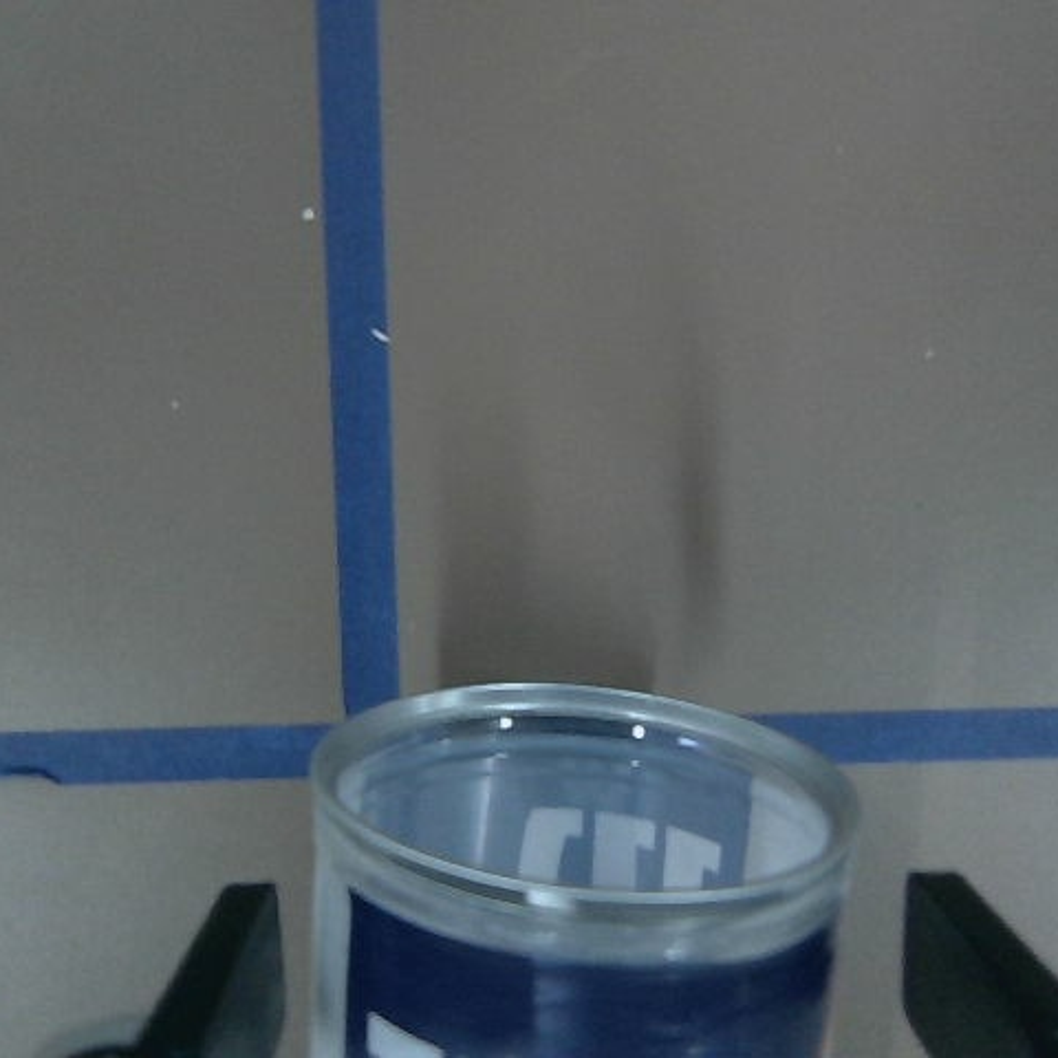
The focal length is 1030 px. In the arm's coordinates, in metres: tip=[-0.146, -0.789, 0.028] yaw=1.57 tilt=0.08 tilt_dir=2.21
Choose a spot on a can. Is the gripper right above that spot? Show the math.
Can: at (589, 803)
Spot straight below the gripper: (584, 898)
Offset right in the image ≈ 0.004 m
Offset up in the image ≈ 0.008 m
Image right, in the arm's axes = (cos(yaw), sin(yaw)) = (cos(1.57), sin(1.57)) = (0.001, 1.000)
Image up, in the arm's axes = (-sin(yaw), cos(yaw)) = (-1.000, 0.001)
Move = offset right * image right + offset up * image up = 0.004 * (0.001, 1.000) + 0.008 * (-1.000, 0.001) = (-0.008, 0.004) m
Target = tip + move = (-0.146, -0.789) + (-0.008, 0.004) = (-0.154, -0.785) m
Length of the move = sqrt((-0.008)^2 + 0.004^2) = 0.009 m
Lined up (within 0.02 m)? 0.009 < 0.02, so yes
